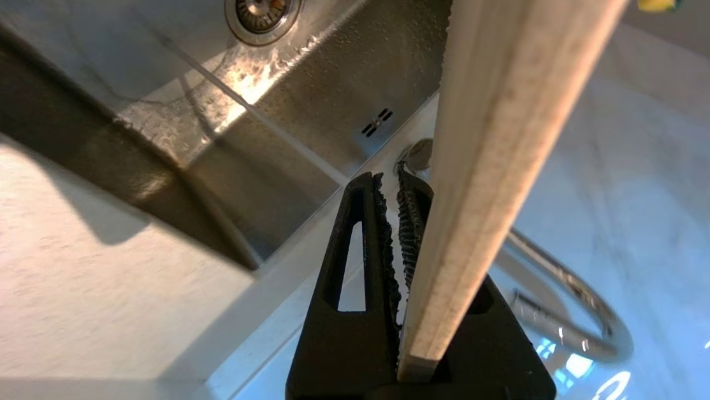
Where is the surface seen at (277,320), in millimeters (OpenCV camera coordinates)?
(-109, 167, 566)

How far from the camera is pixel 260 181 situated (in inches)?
21.91

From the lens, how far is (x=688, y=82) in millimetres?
598

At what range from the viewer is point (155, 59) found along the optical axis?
1.538ft

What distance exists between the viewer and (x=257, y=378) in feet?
1.786

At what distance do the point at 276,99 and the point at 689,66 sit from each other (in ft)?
2.028

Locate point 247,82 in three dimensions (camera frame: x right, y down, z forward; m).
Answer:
(-0.154, -0.167, 0.577)

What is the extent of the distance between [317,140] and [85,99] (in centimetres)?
27.4

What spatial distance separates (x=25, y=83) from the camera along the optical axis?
13.26 inches

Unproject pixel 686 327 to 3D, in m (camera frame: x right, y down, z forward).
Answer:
(0.386, 0.149, 0.476)

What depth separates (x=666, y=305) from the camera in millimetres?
489

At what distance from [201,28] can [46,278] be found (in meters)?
0.332

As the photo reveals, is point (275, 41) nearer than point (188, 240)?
No

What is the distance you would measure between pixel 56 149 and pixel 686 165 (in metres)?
0.706

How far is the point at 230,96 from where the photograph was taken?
0.571 meters

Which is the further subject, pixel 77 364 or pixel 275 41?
pixel 275 41

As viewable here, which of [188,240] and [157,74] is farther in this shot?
[157,74]

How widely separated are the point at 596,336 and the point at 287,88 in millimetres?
488

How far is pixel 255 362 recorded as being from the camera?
1.807 feet

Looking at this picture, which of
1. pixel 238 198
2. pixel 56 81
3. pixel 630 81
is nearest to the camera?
pixel 56 81

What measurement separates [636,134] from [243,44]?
56.2cm

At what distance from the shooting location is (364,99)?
22.60 inches

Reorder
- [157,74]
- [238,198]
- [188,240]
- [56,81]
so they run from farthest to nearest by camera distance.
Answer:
1. [238,198]
2. [157,74]
3. [56,81]
4. [188,240]
